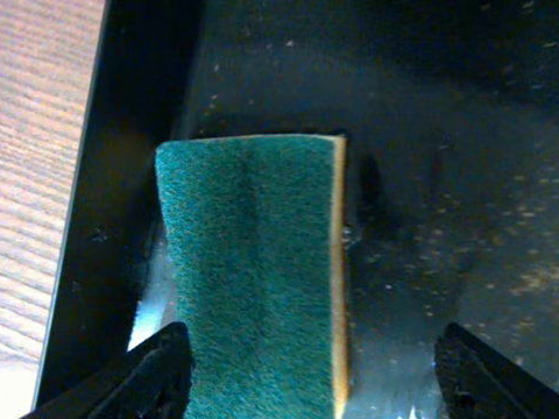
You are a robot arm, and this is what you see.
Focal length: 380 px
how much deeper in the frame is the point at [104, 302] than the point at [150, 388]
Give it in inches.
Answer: Approx. 1.9 in
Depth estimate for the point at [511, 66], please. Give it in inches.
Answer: Approx. 4.9 in
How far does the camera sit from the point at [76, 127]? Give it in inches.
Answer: Approx. 5.9 in
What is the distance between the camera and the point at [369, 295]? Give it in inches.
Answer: Approx. 5.4 in
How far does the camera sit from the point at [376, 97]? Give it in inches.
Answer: Approx. 5.2 in
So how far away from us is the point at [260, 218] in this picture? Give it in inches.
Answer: Approx. 4.5 in
